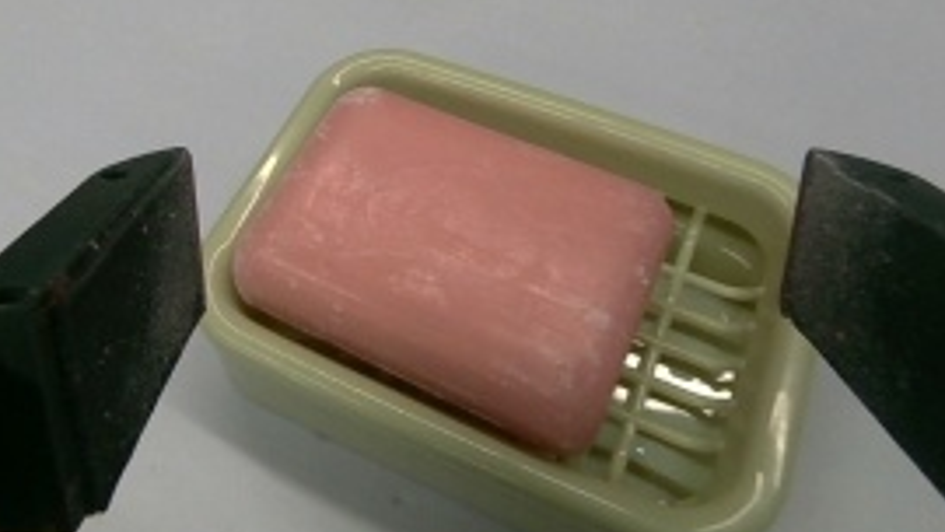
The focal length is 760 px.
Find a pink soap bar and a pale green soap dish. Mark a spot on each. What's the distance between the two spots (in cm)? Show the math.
Pink soap bar: at (442, 246), depth ~ 14.4 cm
Pale green soap dish: at (663, 498), depth ~ 14.1 cm
Offset across the image ~ 6.2 cm
Depth offset = 14.4 - 14.1 = 0.3 cm
Distance = sqrt(offset across the image**2 + depth offset**2) = sqrt(6.2**2 + 0.3**2) = 6.2 cm
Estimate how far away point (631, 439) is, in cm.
15.0
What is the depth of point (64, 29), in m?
0.248
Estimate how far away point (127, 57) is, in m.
0.239
